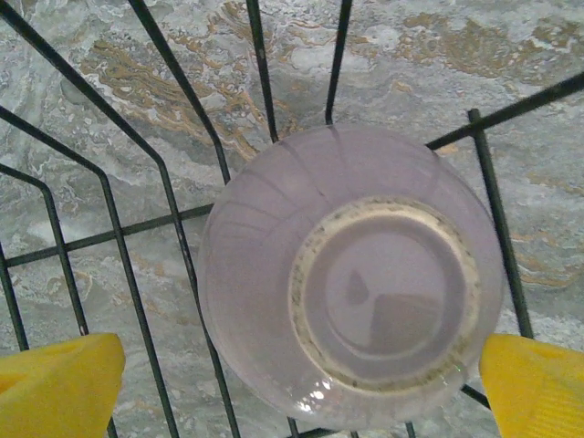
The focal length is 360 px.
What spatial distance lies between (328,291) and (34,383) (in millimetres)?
63

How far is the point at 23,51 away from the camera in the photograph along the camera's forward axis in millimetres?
172

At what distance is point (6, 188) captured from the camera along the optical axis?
17.2 cm

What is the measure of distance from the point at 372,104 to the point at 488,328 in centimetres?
12.1

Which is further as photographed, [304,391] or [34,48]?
[34,48]

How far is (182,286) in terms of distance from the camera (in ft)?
0.58

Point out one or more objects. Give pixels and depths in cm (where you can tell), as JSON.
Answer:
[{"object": "bowl", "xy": [352, 284], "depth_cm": 9.1}, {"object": "rack wires", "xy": [109, 236]}]

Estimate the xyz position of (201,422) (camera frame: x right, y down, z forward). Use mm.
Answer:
(-48, 102, 179)

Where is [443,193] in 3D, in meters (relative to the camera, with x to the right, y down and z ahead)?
(0.041, -0.007, 0.099)

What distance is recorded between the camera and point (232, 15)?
17.7cm

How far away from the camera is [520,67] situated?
185 millimetres

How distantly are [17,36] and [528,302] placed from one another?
0.29 metres

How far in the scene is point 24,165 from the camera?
0.17 m

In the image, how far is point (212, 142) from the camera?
0.18 meters

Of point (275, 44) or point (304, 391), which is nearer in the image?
point (304, 391)

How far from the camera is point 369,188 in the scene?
95 mm

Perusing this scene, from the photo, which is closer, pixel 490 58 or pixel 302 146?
pixel 302 146

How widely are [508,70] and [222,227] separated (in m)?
0.17
